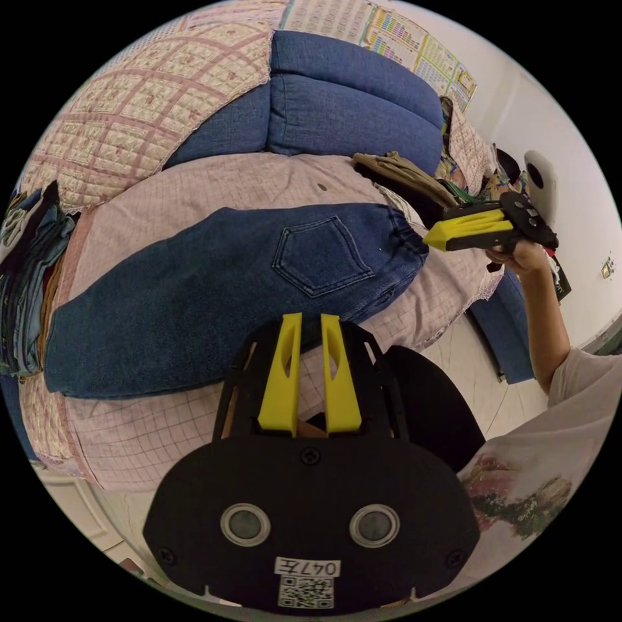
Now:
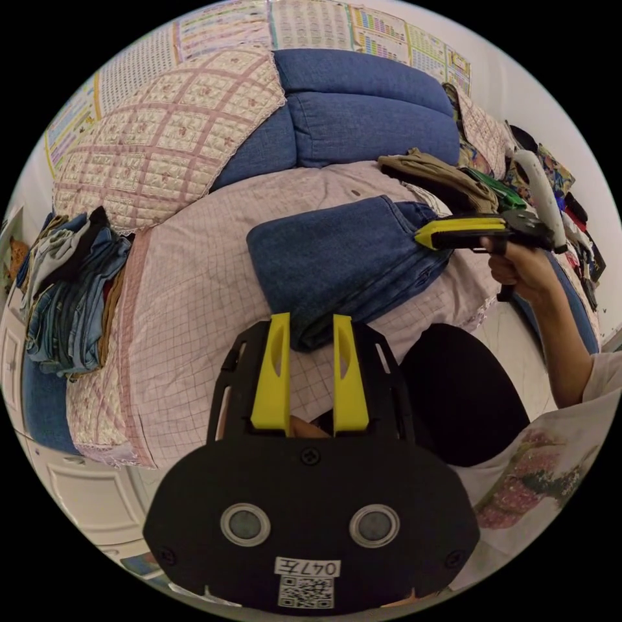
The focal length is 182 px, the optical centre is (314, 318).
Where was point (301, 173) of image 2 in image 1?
[267, 158]
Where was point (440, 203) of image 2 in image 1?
[412, 210]
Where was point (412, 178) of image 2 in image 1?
[385, 181]
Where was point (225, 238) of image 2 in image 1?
[165, 225]
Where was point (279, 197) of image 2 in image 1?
[235, 182]
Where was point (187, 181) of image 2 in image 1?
[141, 155]
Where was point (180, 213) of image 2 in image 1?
[128, 191]
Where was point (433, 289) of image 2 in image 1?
[394, 308]
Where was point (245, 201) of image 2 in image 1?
[197, 182]
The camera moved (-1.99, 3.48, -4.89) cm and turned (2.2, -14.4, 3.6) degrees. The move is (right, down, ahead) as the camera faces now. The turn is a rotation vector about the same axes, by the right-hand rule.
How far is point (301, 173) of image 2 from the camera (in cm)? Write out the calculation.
In image 1: (267, 158)
Lens distortion: too large to triangulate
Depth ~ 54.1 cm
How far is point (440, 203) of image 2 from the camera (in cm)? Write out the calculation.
In image 1: (412, 210)
Lens distortion: too large to triangulate
Depth ~ 39.9 cm
